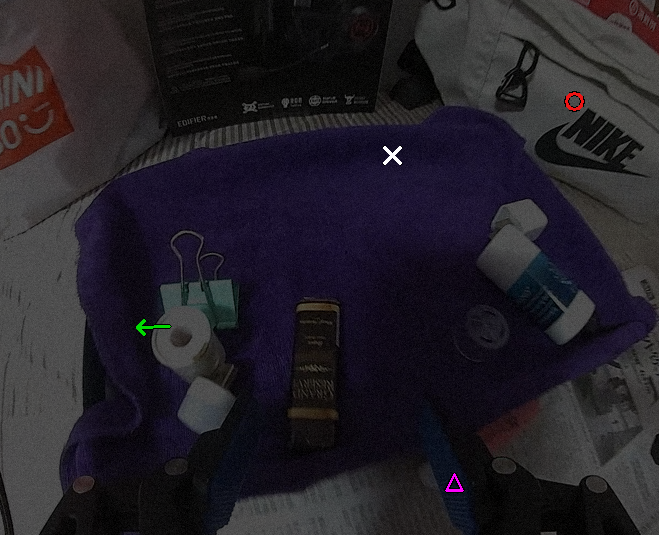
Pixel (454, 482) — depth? 70 mm
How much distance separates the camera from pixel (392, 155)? 249 mm
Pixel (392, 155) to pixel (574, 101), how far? 187 mm
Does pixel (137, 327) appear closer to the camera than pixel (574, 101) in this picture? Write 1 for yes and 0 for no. 1
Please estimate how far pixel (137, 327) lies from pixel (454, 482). 168 mm
